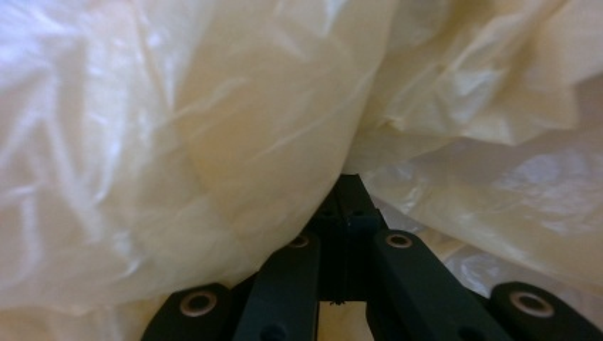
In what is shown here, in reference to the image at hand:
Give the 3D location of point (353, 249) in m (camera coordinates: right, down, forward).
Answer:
(0.014, 0.021, 0.081)

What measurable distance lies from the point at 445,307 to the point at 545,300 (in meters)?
0.020

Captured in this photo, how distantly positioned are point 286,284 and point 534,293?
0.046 metres

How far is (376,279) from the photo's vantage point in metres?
0.073

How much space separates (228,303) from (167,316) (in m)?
0.011

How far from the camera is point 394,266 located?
0.063 metres

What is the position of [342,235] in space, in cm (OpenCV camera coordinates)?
(1.1, 1.7, 8.1)

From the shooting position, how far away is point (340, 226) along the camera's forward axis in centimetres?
8.1

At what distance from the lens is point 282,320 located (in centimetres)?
5.0

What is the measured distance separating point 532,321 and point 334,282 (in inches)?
1.74

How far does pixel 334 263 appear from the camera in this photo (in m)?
0.083

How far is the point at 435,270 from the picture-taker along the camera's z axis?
0.061 m

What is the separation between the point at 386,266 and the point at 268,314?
0.027 meters

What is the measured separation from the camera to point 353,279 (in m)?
0.083

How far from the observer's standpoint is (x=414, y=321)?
0.052 m

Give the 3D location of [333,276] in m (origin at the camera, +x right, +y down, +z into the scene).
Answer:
(0.009, 0.029, 0.083)

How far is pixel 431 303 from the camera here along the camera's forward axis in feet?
0.171
